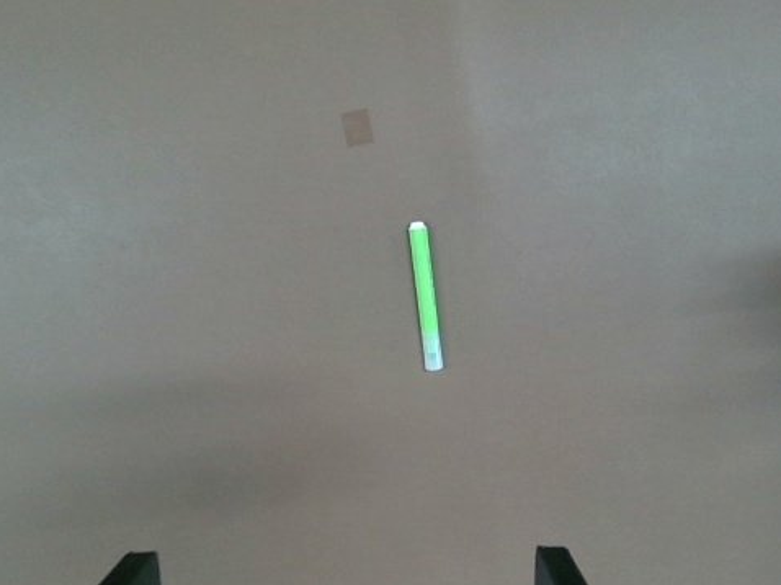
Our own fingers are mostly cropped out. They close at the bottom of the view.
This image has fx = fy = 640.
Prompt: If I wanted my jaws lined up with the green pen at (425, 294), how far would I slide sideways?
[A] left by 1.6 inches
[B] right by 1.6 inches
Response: [B]

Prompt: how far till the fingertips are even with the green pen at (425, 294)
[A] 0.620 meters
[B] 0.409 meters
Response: [B]

